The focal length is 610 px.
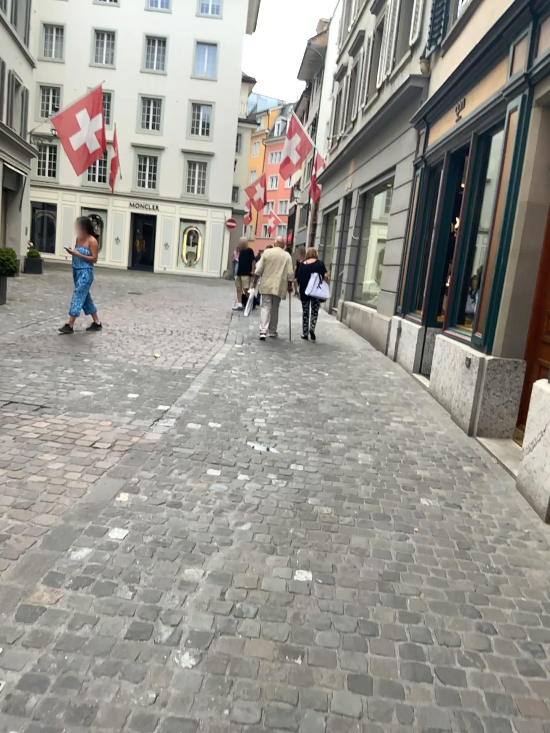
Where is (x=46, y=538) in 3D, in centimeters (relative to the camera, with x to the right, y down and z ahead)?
(-103, 81, 277)

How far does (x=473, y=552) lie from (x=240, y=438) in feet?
6.49

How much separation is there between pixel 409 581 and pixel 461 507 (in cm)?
105

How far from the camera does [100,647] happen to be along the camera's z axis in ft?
6.88

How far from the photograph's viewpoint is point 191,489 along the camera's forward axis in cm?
353

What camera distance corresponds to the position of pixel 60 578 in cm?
246

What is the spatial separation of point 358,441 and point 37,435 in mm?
2342

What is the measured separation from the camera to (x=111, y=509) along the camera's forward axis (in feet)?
10.3

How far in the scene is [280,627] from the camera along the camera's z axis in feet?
7.58

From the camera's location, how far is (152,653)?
2098 mm

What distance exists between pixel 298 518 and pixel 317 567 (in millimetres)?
515

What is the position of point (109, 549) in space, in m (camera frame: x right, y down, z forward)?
(-0.73, 0.85, 2.73)

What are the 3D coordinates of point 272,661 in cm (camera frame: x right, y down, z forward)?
(-1, 104, 211)

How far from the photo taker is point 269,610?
2.41 metres

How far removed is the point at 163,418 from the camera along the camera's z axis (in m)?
4.79

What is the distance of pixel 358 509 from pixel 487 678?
1395 mm

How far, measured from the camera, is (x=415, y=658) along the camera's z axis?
2.19 m
